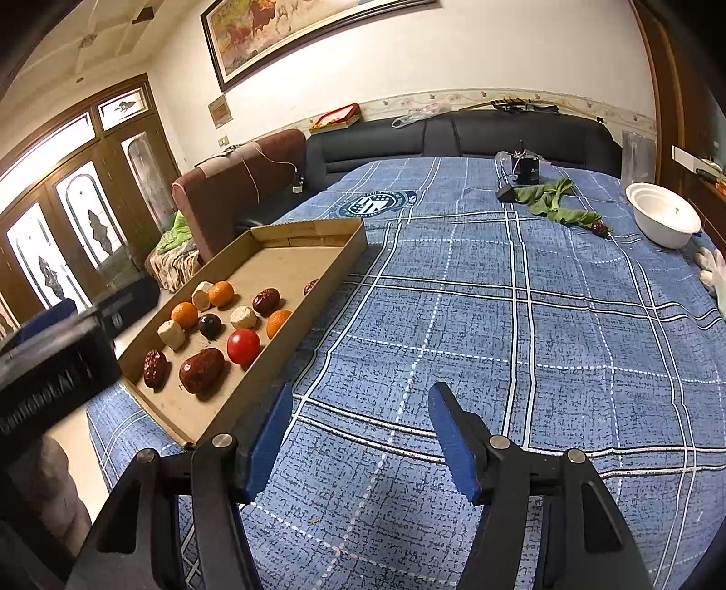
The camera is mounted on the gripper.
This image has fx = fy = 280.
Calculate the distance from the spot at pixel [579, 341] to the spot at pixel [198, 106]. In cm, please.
321.2
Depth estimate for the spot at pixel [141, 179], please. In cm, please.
221.7
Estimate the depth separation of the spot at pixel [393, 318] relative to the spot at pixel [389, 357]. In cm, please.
3.6
